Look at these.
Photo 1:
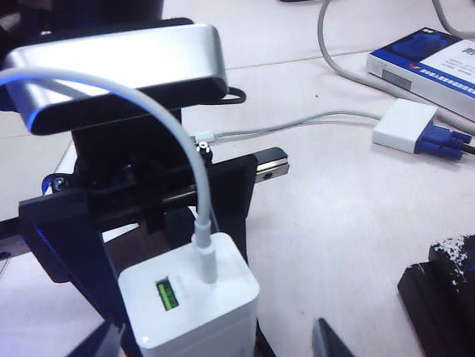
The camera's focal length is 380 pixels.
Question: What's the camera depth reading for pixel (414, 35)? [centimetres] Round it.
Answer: Around 45 centimeters.

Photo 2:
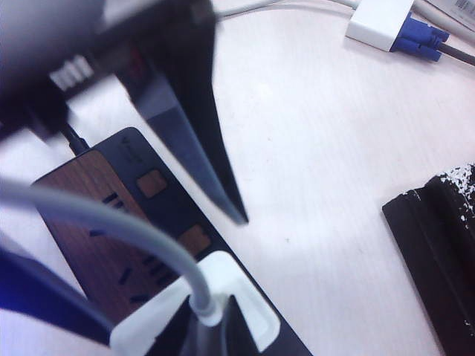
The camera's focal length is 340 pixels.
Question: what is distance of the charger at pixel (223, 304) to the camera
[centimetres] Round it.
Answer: Estimated at 10 centimeters.

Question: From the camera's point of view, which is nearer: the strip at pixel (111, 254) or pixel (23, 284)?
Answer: Pixel (23, 284) is in front.

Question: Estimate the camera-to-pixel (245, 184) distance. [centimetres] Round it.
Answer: The depth is 22 centimeters.

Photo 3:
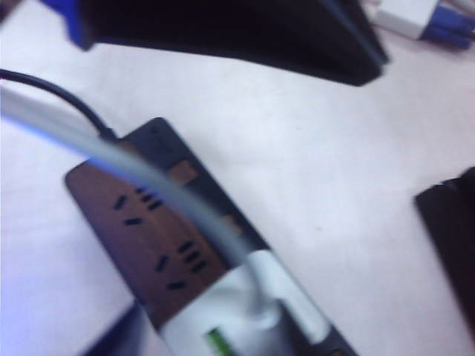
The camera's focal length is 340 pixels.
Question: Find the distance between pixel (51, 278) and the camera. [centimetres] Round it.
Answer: 21 centimeters, roughly.

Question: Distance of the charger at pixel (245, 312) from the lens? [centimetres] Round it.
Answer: The depth is 16 centimeters.

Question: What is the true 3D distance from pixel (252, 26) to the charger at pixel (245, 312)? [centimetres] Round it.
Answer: About 12 centimeters.

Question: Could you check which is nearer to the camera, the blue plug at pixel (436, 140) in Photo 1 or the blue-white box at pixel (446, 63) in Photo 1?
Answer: Should be the blue plug.

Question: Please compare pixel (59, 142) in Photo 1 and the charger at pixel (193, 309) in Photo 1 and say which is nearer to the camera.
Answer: Should be the charger at pixel (193, 309) in Photo 1.

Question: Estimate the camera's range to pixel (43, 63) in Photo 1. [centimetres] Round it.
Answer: It's 12 centimeters away.

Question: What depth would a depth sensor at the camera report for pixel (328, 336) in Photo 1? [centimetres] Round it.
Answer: Looks like 9 centimeters.

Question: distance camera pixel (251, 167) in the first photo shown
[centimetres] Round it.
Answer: It's 21 centimeters away.

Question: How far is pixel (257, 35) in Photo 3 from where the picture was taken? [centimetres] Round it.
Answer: Estimated at 9 centimeters.

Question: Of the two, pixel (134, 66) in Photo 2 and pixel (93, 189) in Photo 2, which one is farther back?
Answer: Pixel (93, 189) in Photo 2 is the farther one.

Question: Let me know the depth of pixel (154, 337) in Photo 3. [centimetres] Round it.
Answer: About 19 centimeters.

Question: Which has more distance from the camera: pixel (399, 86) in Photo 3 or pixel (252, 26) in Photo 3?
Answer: I'd go with pixel (399, 86) in Photo 3.

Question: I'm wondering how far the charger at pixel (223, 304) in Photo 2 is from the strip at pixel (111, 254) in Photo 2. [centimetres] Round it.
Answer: About 9 centimeters, straight-line.

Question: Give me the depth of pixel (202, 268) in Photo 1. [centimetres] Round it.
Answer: Around 14 centimeters.

